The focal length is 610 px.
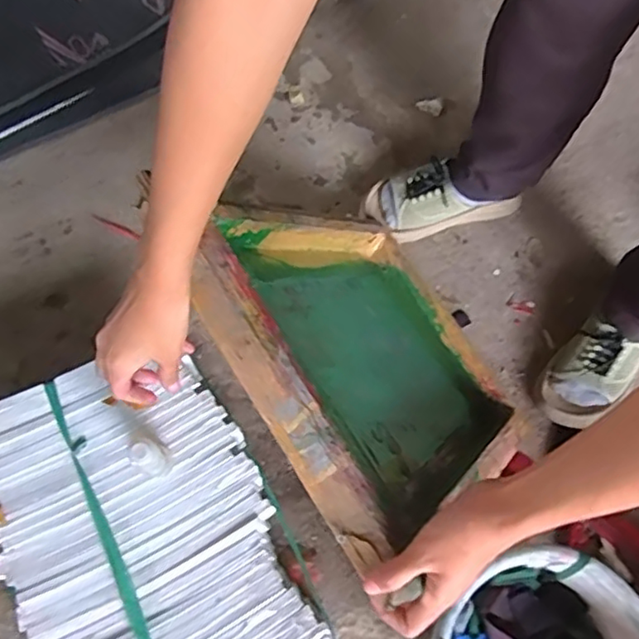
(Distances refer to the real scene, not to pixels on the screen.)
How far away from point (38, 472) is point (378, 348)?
0.400m

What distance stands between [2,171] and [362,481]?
0.792 metres

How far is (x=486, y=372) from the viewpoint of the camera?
31.67 inches

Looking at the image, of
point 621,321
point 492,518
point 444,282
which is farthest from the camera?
point 444,282

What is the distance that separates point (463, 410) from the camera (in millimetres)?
741

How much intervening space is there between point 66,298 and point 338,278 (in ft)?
1.328

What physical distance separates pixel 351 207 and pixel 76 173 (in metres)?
0.420

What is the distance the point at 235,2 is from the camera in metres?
0.287

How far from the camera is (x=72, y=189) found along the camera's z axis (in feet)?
3.013

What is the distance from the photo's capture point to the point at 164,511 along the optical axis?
2.164 feet

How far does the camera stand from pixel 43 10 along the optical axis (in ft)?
3.164

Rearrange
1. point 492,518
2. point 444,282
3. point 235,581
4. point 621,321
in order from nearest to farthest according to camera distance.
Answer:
point 492,518 → point 235,581 → point 621,321 → point 444,282

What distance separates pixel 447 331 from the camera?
2.714 feet

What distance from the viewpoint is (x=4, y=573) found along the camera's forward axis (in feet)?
2.078

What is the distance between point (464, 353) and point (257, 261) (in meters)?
0.344

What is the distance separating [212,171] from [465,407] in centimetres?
49.6

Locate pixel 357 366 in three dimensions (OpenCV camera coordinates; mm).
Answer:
(40, 48, 628)

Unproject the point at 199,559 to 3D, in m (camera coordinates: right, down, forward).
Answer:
(-0.128, 0.254, 0.645)

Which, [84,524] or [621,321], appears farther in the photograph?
[621,321]

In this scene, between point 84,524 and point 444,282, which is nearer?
point 84,524

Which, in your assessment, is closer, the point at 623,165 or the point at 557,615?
the point at 557,615

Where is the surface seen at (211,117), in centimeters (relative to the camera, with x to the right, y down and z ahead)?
(-5.8, -10.8, 32.6)

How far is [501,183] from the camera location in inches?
31.43
